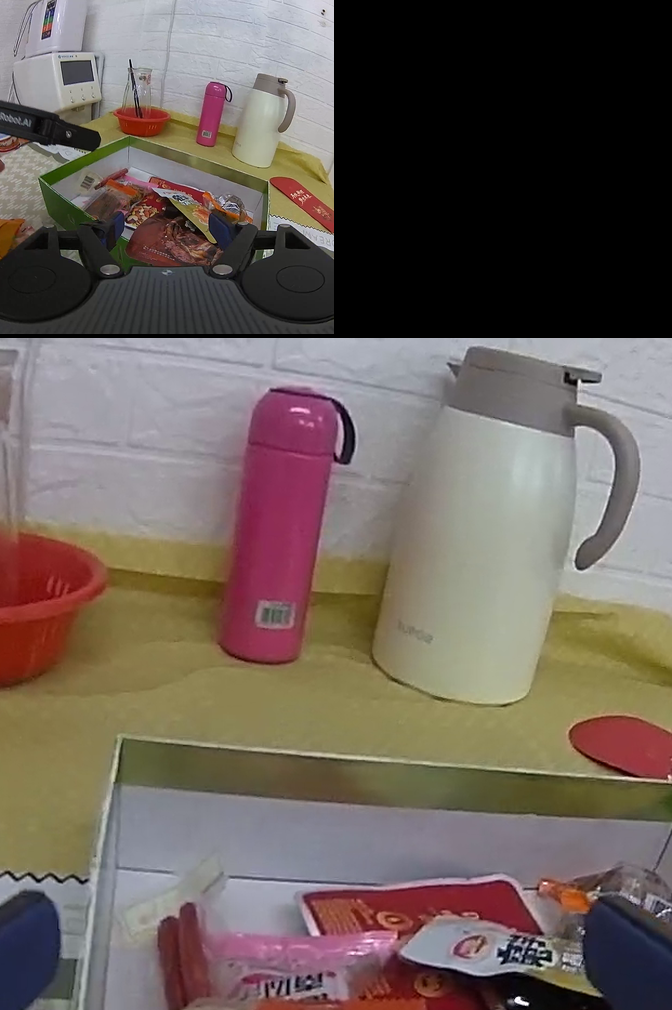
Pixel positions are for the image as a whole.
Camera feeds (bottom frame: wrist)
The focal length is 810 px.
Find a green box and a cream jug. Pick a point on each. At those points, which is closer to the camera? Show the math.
Green box: at (414, 770), depth ≈ 34.7 cm
Cream jug: at (489, 538), depth ≈ 55.9 cm
Comparison: 34.7 < 55.9
Closer to the camera: green box
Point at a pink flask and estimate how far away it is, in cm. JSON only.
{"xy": [278, 527], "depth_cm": 56.4}
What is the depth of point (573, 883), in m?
0.377
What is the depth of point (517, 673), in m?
0.610
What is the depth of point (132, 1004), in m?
0.281
